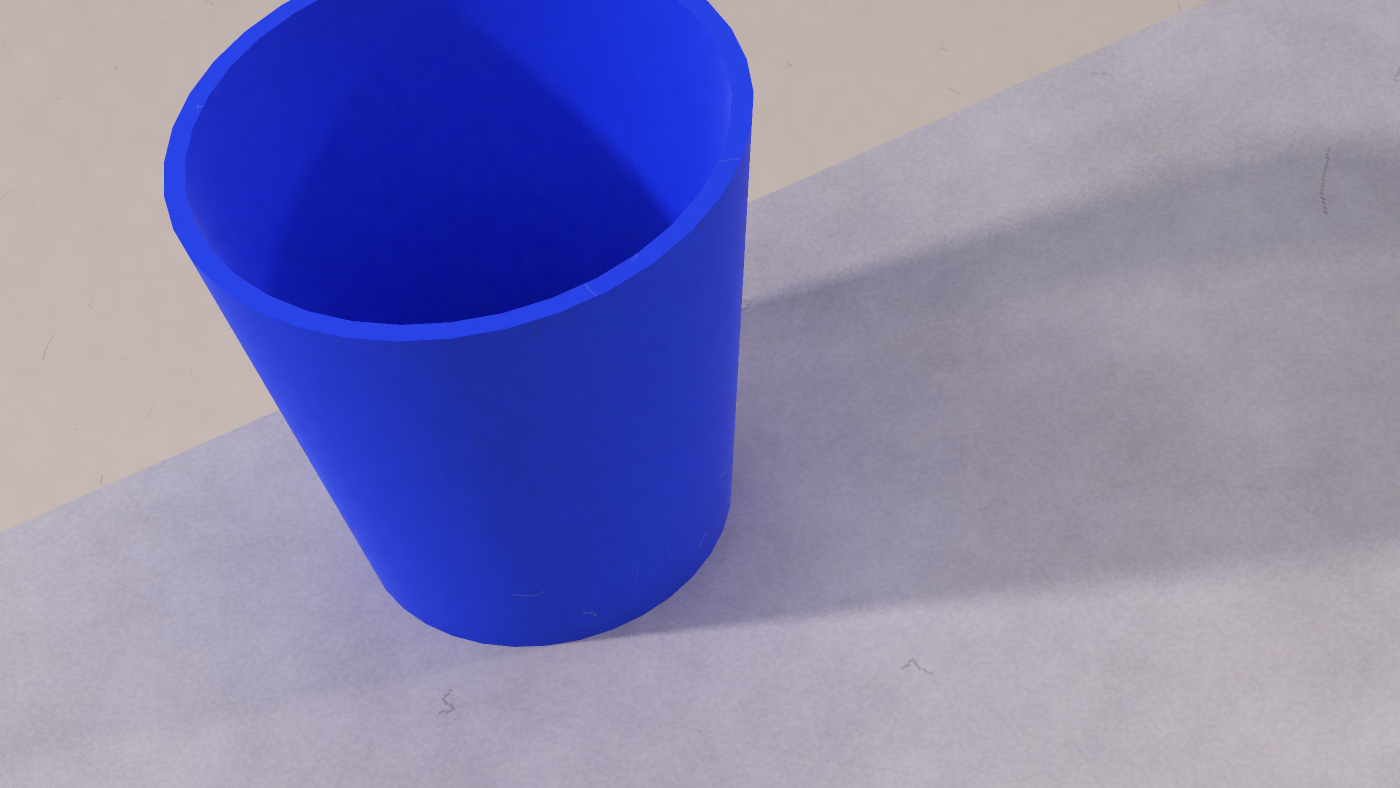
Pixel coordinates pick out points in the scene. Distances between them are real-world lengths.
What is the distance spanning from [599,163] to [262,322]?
0.260 ft

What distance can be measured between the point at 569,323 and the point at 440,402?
22mm

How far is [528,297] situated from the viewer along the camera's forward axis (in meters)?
0.502

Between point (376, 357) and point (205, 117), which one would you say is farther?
point (205, 117)

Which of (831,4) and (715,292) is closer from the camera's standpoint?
(715,292)

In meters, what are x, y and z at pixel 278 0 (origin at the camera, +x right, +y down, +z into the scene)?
(-0.215, -0.200, 1.629)

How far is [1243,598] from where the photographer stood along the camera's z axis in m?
0.465

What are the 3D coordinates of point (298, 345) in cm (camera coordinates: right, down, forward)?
(-5.3, -0.6, 42.1)

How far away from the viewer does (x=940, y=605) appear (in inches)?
18.55

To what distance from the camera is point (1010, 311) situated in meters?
0.511

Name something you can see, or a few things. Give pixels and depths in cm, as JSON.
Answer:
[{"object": "cup", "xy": [474, 213], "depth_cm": 49.2}]

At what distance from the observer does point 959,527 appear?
1.579 feet

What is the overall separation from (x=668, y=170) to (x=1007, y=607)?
8.2cm

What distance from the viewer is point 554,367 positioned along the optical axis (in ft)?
1.381

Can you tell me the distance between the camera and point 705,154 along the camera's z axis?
461mm

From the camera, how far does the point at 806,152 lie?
1.499m

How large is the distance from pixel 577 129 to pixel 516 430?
0.225 feet

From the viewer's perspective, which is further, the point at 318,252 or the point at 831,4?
the point at 831,4
